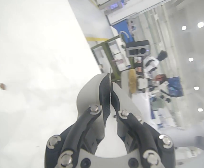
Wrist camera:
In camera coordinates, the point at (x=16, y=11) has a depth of 12.2 inches.
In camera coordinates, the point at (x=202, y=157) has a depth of 12.6 inches.
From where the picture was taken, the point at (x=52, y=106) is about 12.8 inches away.
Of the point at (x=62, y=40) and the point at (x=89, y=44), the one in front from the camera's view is the point at (x=62, y=40).
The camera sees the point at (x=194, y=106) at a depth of 178.5 inches.
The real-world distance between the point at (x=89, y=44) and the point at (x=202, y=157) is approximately 101.1 inches.
